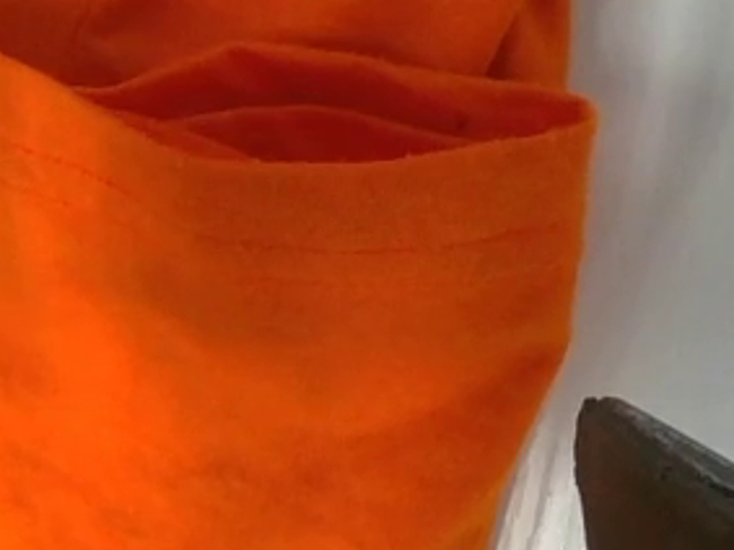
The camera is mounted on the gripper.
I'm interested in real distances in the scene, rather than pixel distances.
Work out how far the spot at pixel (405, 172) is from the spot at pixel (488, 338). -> 2.9 cm
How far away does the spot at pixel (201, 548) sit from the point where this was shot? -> 19.1 cm
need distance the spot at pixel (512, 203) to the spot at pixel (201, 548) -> 7.9 cm
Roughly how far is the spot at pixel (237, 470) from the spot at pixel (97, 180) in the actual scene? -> 5.3 cm
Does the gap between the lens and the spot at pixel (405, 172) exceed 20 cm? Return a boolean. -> false
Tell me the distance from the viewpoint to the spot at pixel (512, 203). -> 16.7 cm
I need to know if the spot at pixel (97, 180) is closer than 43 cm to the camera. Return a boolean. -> true
